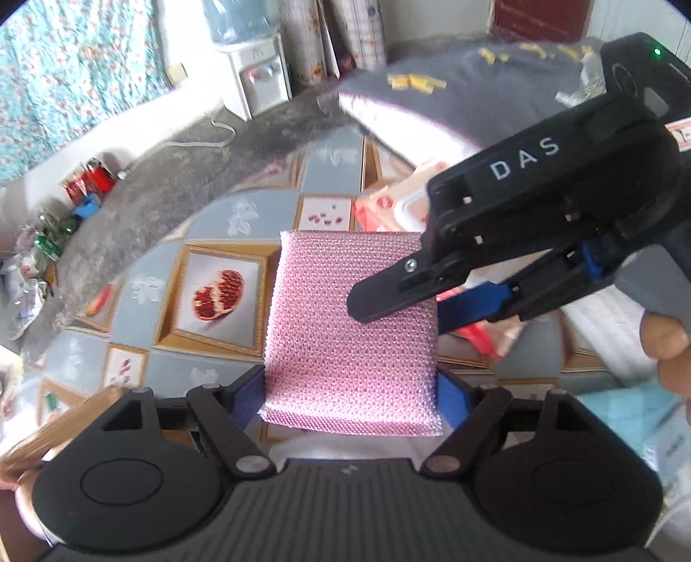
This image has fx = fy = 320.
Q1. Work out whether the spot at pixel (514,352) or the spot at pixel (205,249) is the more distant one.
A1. the spot at pixel (205,249)

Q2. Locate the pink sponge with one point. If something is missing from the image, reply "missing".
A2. (350,327)

